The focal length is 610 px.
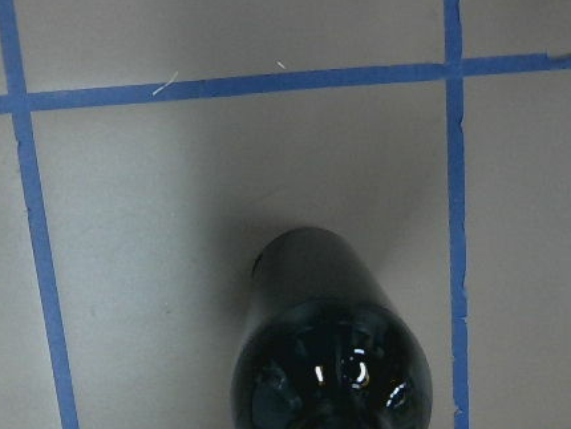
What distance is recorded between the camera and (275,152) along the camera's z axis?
350 millimetres

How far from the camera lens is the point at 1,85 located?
0.341 metres

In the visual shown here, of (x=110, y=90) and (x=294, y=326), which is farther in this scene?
(x=110, y=90)

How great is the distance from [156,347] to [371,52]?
0.212 metres

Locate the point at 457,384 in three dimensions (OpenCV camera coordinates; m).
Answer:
(0.107, 0.106, 0.378)

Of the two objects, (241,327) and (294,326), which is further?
(241,327)

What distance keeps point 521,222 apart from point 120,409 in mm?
267

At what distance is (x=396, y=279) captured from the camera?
365mm

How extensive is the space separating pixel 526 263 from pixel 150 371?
23.6cm

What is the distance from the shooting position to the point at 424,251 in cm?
36.2

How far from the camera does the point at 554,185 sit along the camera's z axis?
0.357m

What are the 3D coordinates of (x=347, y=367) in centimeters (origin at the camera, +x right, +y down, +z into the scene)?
(2.0, 4.9, 19.5)

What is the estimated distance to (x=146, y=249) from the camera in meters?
0.358

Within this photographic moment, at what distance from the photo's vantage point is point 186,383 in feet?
1.225

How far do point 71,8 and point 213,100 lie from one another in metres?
0.088

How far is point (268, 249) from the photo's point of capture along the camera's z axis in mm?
348

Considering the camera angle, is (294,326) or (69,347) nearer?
(294,326)

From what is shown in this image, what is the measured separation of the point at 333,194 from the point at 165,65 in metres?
0.118

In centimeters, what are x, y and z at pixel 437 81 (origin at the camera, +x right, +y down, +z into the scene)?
(8.6, -7.5, 34.5)

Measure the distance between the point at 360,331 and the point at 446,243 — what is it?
175mm

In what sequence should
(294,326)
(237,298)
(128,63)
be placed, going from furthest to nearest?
1. (237,298)
2. (128,63)
3. (294,326)

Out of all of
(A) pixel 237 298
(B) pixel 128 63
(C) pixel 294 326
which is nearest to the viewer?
(C) pixel 294 326

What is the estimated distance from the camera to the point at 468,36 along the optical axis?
341 mm
